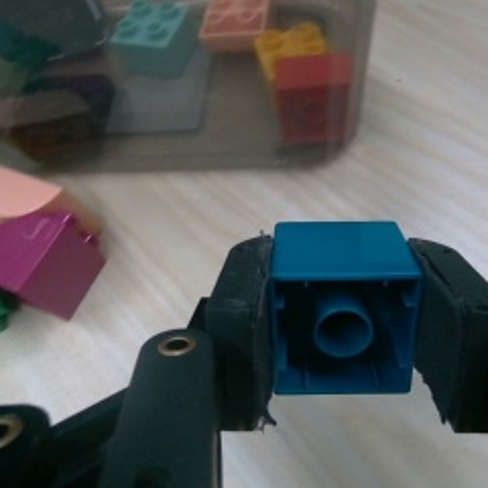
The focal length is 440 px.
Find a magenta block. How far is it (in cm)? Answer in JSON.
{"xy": [31, 257], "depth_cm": 15.4}
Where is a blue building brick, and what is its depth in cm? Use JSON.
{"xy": [346, 275], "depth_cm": 8.7}
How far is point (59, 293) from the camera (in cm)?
16.6
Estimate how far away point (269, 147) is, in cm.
19.2
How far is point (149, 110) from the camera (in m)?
0.17
